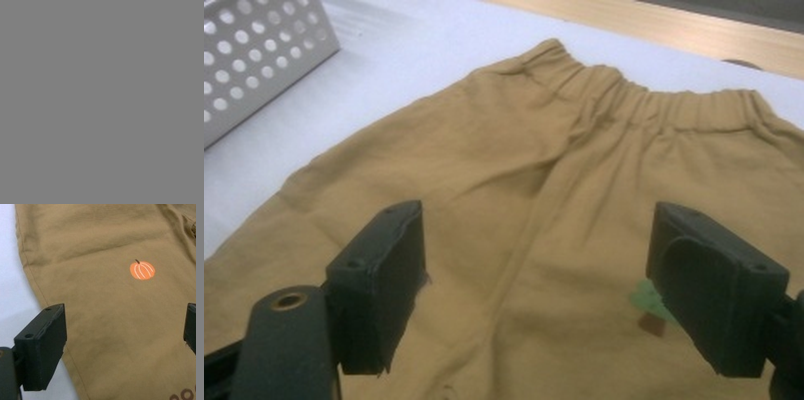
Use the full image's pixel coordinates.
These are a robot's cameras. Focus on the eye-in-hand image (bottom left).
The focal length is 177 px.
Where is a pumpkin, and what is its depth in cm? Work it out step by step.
Location: (141, 269)
Opposite edges: (130, 268), (154, 272)
Size in the image = sqrt((154 - 130)^2 + (272 - 268)^2) = 24 px
Actual size ≈ 2.6 cm
Depth = focal length * actual size / size in the image = 177 * 2.6 / 24 = 19.2 cm
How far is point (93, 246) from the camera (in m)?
0.19
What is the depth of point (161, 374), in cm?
14.1
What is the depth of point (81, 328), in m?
0.15
